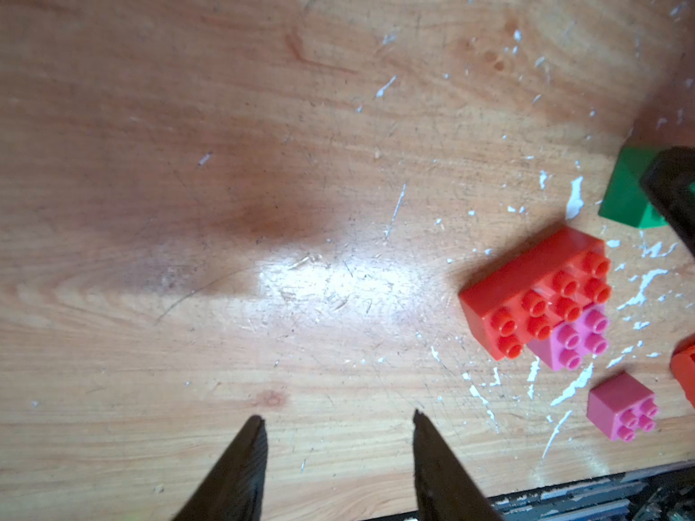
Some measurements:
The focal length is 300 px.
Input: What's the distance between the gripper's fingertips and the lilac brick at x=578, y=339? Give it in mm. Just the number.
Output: 134
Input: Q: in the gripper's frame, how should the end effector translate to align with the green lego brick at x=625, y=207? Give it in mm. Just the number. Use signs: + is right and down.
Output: +136, -45
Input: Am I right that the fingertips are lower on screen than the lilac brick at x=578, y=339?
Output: yes
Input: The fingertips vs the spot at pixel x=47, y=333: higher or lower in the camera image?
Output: lower
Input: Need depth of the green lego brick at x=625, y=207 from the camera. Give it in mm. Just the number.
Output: 140
